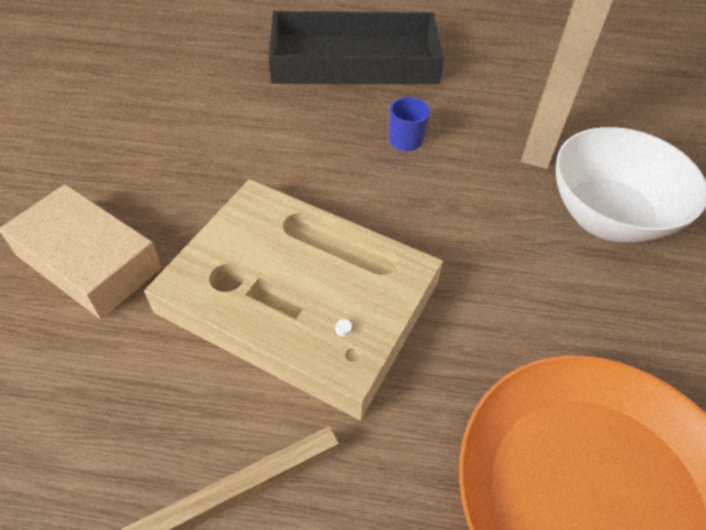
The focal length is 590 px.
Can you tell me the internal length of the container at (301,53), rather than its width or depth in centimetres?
20.2 centimetres.
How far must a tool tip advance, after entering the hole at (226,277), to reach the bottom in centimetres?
2.7 centimetres.
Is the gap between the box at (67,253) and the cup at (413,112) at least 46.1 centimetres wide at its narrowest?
No.
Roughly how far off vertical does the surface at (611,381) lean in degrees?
48 deg.
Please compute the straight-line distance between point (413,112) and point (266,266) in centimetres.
27.3 centimetres.
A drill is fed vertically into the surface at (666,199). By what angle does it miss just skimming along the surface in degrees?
36 deg.
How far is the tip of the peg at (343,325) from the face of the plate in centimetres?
0.6 centimetres.
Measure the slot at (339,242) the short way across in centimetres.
3.2 centimetres.
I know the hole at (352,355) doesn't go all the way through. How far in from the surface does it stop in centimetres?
0.4 centimetres.
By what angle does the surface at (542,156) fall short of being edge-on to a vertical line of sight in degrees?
0 deg.
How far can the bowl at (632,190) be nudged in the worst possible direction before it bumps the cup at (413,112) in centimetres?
14.2 centimetres.
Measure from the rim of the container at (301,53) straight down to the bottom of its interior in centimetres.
3.1 centimetres.
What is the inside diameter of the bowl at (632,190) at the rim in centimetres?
13.9 centimetres.
